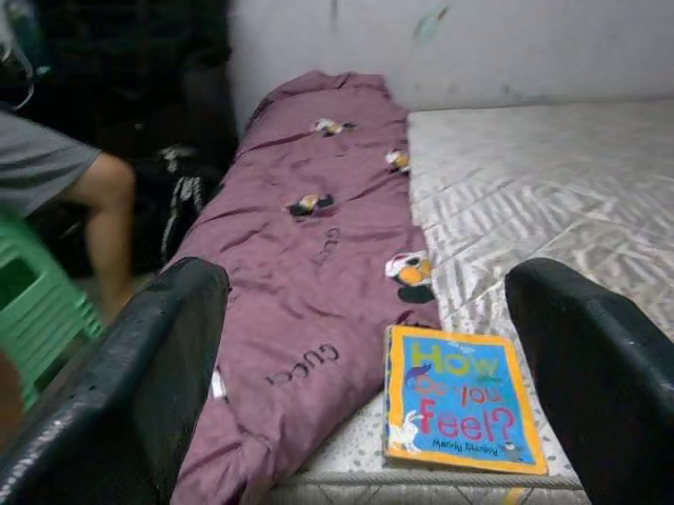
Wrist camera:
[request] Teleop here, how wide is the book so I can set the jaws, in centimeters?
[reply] 15.8
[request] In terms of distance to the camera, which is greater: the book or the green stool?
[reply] green stool
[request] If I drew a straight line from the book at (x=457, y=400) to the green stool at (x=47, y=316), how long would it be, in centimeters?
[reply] 93.4
